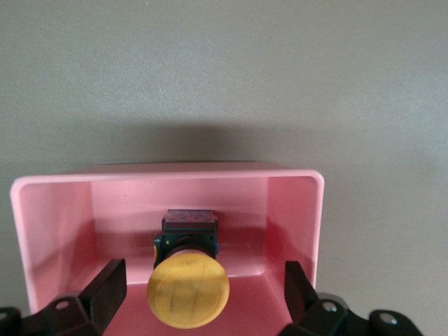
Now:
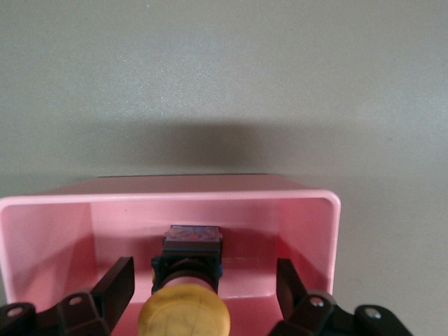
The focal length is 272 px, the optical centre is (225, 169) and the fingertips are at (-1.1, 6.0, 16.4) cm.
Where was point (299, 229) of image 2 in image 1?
[287, 210]
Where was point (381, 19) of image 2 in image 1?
[358, 22]
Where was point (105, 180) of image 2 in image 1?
[105, 165]
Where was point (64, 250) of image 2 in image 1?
[70, 234]
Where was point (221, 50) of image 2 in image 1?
[215, 46]
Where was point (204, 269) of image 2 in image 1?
[203, 245]
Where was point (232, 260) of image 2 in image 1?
[226, 241]
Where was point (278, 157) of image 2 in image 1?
[267, 146]
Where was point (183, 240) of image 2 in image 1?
[181, 221]
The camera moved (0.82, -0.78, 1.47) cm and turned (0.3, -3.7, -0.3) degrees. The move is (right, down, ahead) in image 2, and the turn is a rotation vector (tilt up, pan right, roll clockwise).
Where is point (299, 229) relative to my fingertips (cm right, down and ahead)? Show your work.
Same point in image 1: (287, 210)
Lens distortion: small, but the parallax is too slight for a reliable depth
Depth ~ 15.9 cm
Right of the camera = (x - centre x) * depth / focal length = (299 - 225) * 15.9 / 272 = 4.3 cm
Down from the camera = (y - centre y) * depth / focal length = (229 - 169) * 15.9 / 272 = 3.5 cm
Offset = (right, down, depth) - fingertips = (4.3, 3.5, 15.9) - (-1.1, 6.0, 16.4) = (5.4, -2.5, -0.5) cm
If I closed now, would that point be between the fingertips? no
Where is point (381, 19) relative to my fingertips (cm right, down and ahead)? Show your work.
Same point in image 1: (358, 22)
Lens distortion: small
Without the rotation = (358, 22) rotated by (-0.3, 3.7, 0.3) degrees = (381, 20)
Disparity in y = 20 - 19 = 1 px, too small to triangulate
Depth ~ 17.5 cm
Right of the camera = (x - centre x) * depth / focal length = (381 - 225) * 17.5 / 272 = 10.0 cm
Down from the camera = (y - centre y) * depth / focal length = (19 - 169) * 17.5 / 272 = -9.7 cm
Offset = (right, down, depth) - fingertips = (10.0, -9.7, 17.5) - (-1.1, 6.0, 16.4) = (11.1, -15.7, 1.1) cm
If I closed now, would that point be between the fingertips? no
